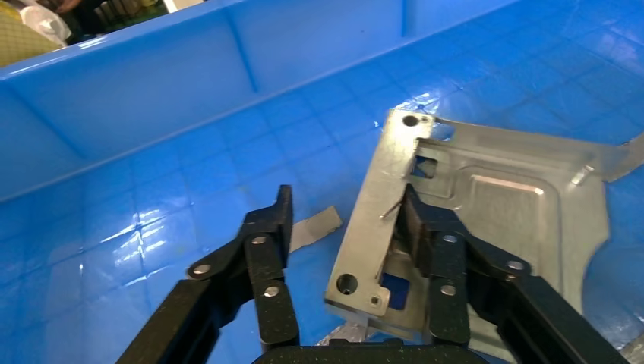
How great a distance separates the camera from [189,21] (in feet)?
0.638
